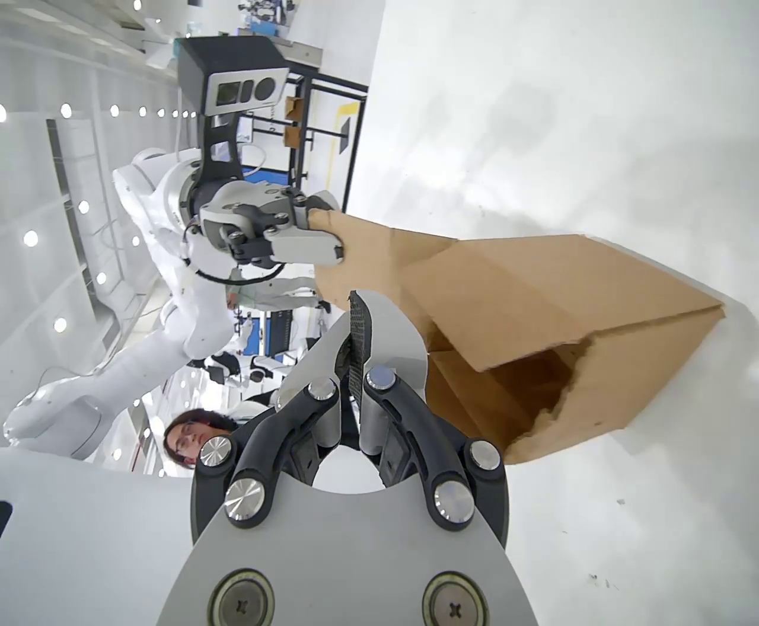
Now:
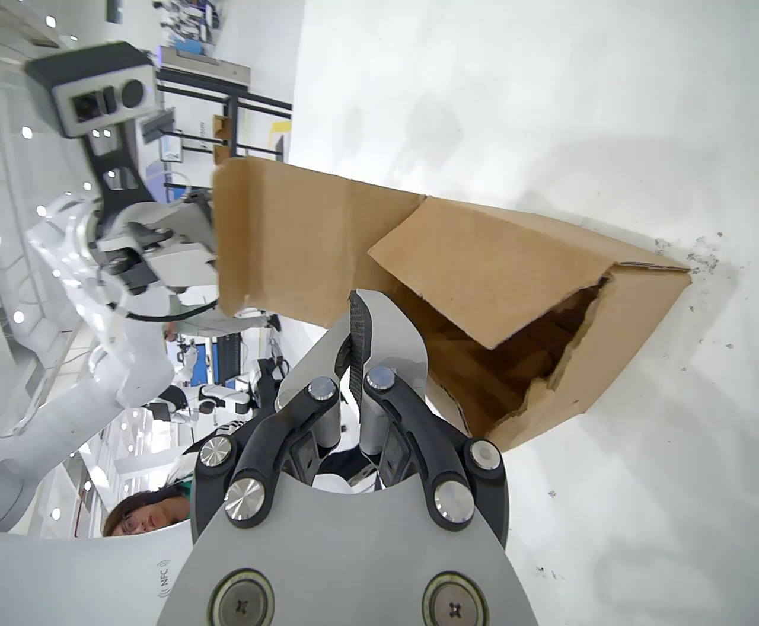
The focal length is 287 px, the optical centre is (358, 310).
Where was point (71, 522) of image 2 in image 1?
[129, 463]
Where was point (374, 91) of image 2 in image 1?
[458, 74]
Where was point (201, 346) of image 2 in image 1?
[256, 319]
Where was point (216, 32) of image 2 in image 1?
[290, 13]
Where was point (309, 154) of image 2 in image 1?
[382, 141]
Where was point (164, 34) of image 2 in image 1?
[241, 16]
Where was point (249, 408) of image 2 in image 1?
hidden
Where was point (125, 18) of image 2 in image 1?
[205, 1]
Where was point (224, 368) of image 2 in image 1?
[275, 342]
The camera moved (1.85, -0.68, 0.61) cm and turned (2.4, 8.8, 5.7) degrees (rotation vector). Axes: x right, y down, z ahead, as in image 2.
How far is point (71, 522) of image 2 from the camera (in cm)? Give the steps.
Match in image 1: (129, 463)
Lens distortion: too large to triangulate
Depth ~ 347.1 cm
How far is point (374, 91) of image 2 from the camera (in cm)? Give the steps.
Match in image 1: (458, 74)
Lens distortion: too large to triangulate
Depth ~ 28.6 cm
